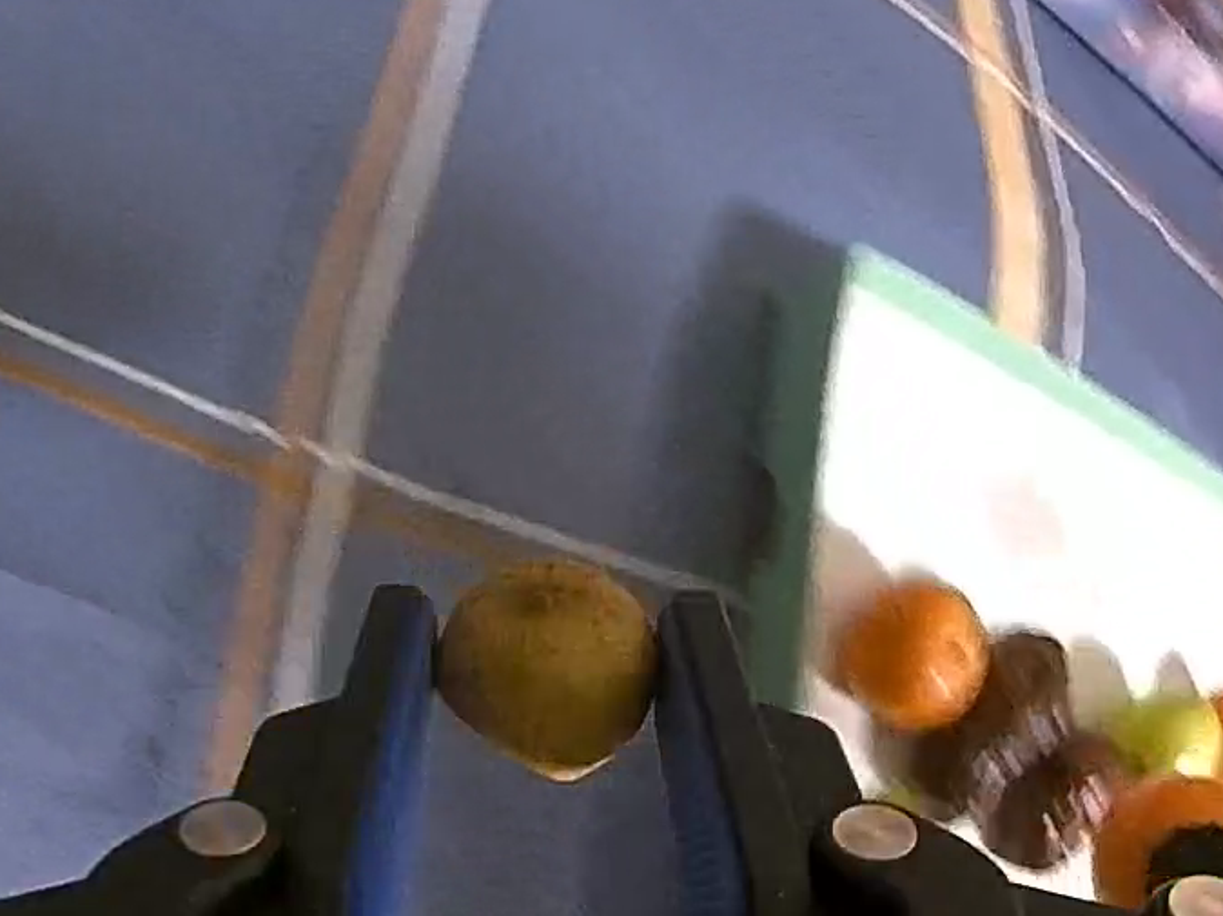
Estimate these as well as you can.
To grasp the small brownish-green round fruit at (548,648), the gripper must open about 2.2 centimeters.
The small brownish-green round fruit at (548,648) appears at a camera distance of 10.5 centimeters.
